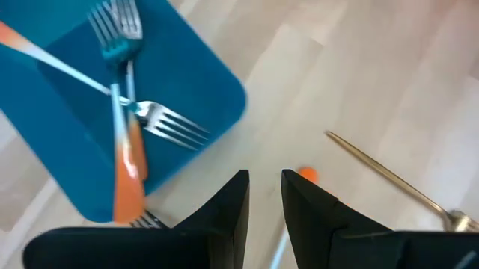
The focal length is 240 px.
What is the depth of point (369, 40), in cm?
24.3
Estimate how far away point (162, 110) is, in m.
0.216
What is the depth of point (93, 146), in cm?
20.8
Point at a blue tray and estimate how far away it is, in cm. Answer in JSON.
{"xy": [185, 81], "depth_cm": 22.4}
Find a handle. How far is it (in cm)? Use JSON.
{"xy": [364, 159], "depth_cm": 22.5}
